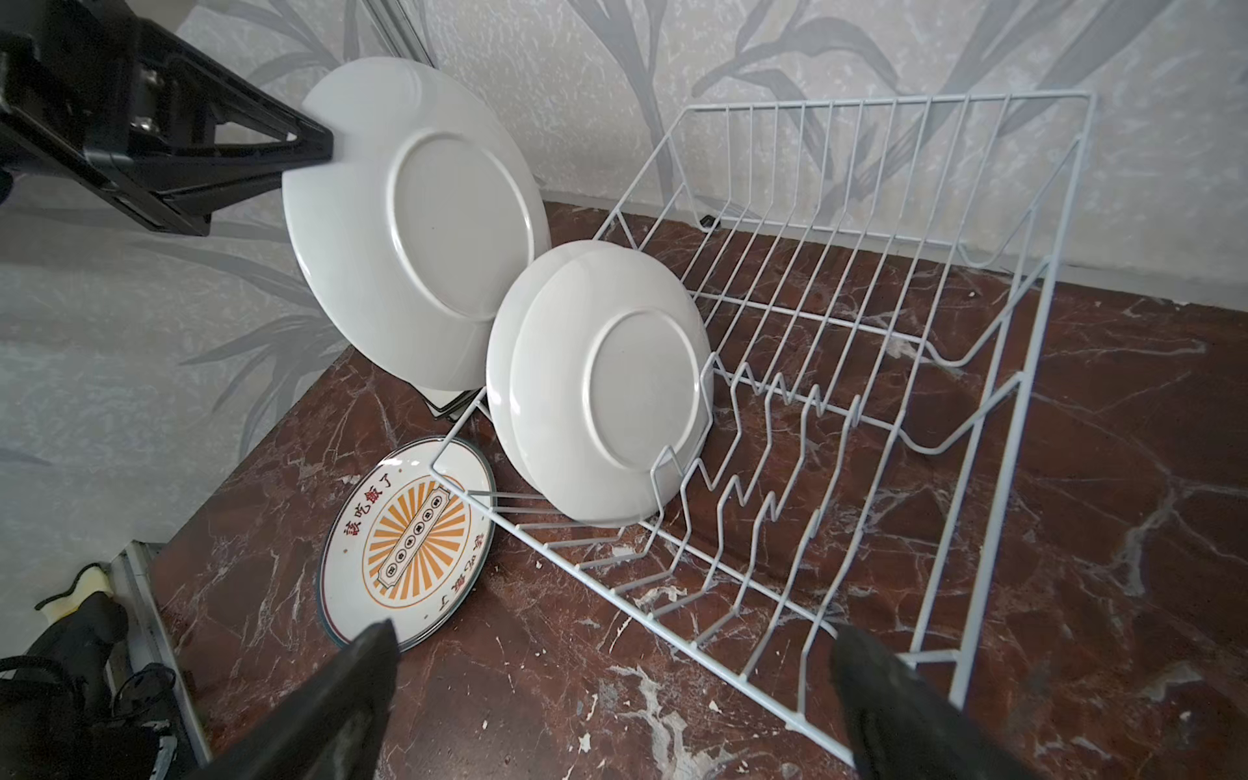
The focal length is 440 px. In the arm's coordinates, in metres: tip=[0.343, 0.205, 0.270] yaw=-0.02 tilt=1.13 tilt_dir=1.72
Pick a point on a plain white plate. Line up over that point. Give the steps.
Plain white plate: pixel (413, 220)
Where the gripper would land: (731, 706)
Gap right in the picture ≈ -0.124 m
Gap up in the picture ≈ 0.219 m
Picture right, in the arm's axes = (cos(yaw), sin(yaw)) = (cos(-0.02), sin(-0.02)) = (1.000, -0.020)
Picture up, in the arm's axes = (-sin(yaw), cos(yaw)) = (0.020, 1.000)
Move = gap right × picture right + gap up × picture up = -0.124 × (1.000, -0.020) + 0.219 × (0.020, 1.000) = (-0.120, 0.221) m
Goal = tip + move = (0.343, 0.205) + (-0.120, 0.221) = (0.223, 0.426) m
Distance to move = √((-0.120)² + 0.221²) = 0.251 m
Lined up before the move (within 0.02 m)? 0.251 ≥ 0.02, so no
